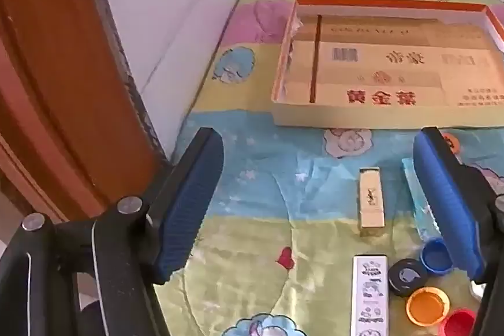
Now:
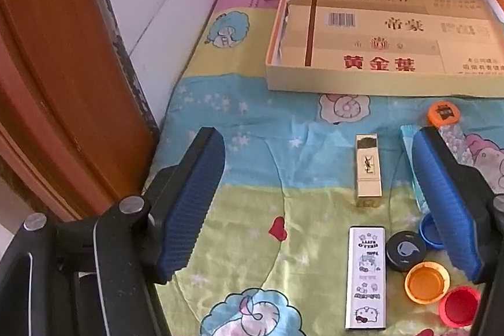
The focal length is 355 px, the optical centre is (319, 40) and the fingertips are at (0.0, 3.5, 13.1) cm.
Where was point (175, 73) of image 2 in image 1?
[183, 108]
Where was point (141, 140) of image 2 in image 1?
[152, 172]
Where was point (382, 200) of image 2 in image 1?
[385, 229]
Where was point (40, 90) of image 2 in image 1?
[55, 125]
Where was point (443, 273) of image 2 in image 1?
[443, 297]
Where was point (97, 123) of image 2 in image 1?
[111, 158]
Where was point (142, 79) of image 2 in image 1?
[152, 115]
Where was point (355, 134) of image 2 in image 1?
[359, 167]
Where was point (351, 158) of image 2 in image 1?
[355, 190]
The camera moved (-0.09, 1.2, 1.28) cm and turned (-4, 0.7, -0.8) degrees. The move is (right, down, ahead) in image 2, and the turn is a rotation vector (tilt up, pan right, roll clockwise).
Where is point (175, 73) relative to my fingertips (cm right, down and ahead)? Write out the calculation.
In image 1: (183, 108)
Lens distortion: small
With the camera's turn undone = (183, 108) rotated by (4, -0.7, 0.8) degrees = (179, 81)
Parallax in y = 81 − 73 = 8 px, too small to triangulate
Depth by eye ≈ 35.0 cm
Right of the camera ≈ -15.1 cm
Down from the camera ≈ 3.4 cm
From the fingertips = (right, down, depth) − fingertips = (-15.1, 3.4, 35.0) − (0.0, 3.5, 13.1) = (-15.1, -0.1, 21.9) cm
Between the fingers? no
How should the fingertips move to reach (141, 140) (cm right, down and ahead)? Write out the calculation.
In image 1: (152, 172)
Lens distortion: too large to triangulate
Depth by eye ≈ 27.7 cm
Right of the camera ≈ -15.7 cm
Down from the camera ≈ 8.8 cm
From the fingertips = (right, down, depth) − fingertips = (-15.7, 8.8, 27.7) − (0.0, 3.5, 13.1) = (-15.7, 5.3, 14.6) cm
Between the fingers? no
